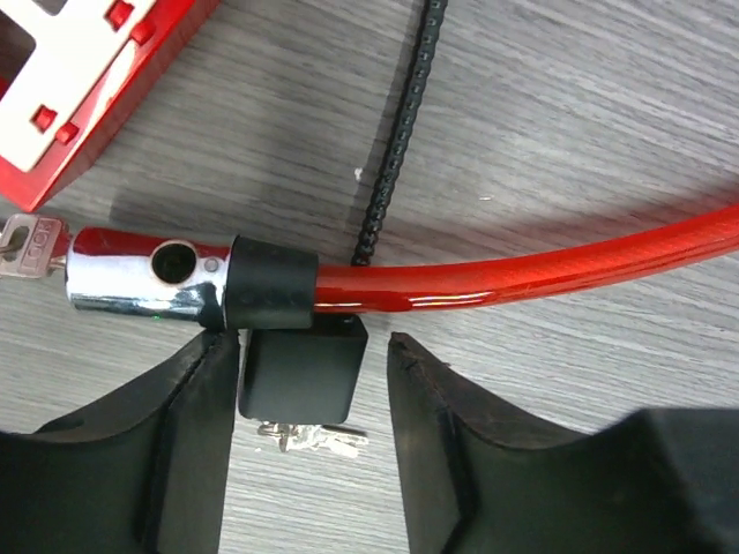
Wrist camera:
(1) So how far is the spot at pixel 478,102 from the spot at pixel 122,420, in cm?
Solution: 11.0 centimeters
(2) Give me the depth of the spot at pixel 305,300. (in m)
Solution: 0.123 meters
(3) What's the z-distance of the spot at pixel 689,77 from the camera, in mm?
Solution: 135 millimeters
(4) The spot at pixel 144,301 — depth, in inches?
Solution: 4.7 inches
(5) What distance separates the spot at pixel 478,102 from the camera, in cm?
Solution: 13.1 centimeters
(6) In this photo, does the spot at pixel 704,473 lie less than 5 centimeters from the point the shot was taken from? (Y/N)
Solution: Y
